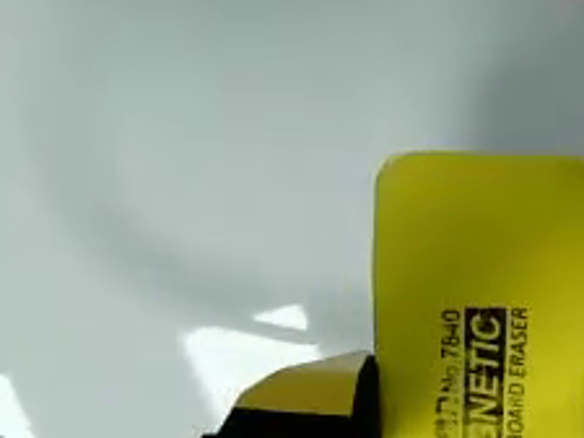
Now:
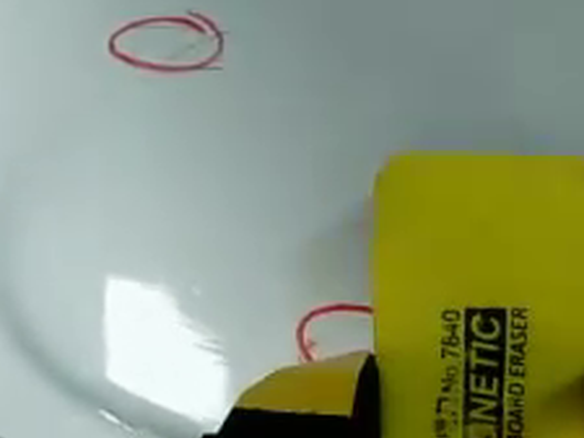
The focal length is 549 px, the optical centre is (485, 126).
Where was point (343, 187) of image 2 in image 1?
out of view
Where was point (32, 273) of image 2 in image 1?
hidden
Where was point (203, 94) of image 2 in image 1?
out of view
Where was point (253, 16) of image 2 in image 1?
out of view
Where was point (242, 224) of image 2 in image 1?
out of view
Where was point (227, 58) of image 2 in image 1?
out of view
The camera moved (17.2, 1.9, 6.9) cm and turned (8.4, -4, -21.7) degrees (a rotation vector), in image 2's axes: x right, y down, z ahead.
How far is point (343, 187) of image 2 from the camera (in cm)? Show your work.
Same point in image 1: out of view, so can't triangulate
Depth by eye ≈ 14.0 cm
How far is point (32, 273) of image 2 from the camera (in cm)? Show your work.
Same point in image 1: hidden, so can't triangulate
Depth by eye ≈ 12.5 cm
